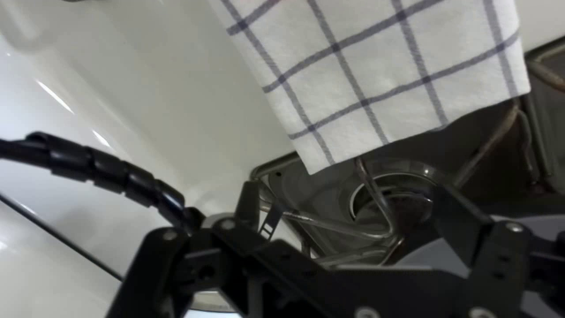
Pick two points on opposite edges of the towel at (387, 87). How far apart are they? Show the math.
Physical size ≈ 15.4 cm
Edges: (261, 87), (530, 87)
Size in the image = 530 - 261 = 269 px
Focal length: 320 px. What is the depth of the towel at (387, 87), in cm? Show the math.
Depth = focal length · physical size / size in the image = 320 · 15.4 / 269 = 18.3 cm
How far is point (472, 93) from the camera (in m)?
0.184
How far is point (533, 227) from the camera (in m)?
0.185
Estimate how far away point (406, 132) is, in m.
0.208
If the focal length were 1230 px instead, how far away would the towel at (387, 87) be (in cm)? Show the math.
Depth = focal length · physical size / size in the image = 1230 · 15.4 / 269 = 70.4 cm
